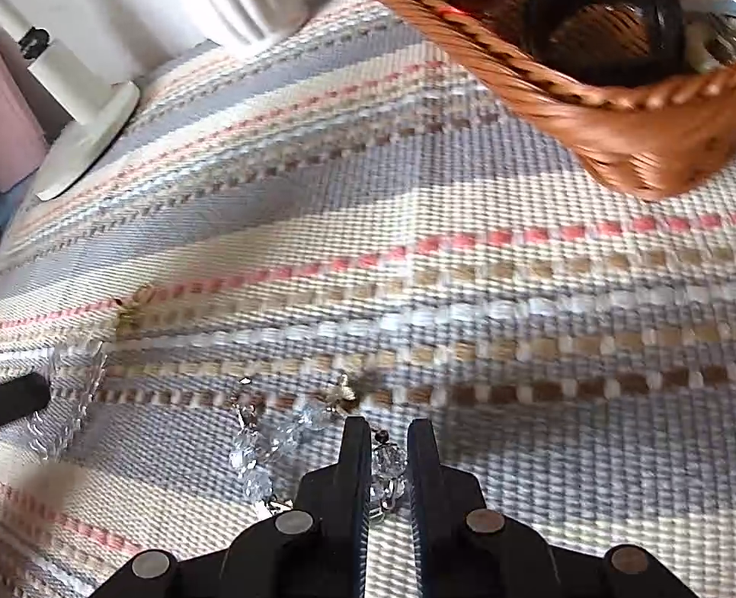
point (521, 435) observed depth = 12.3 centimetres.
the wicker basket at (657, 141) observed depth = 8.4 centimetres.
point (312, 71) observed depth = 28.2 centimetres.
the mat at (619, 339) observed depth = 12.4 centimetres.
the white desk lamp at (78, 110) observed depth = 41.3 centimetres.
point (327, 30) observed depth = 31.2 centimetres.
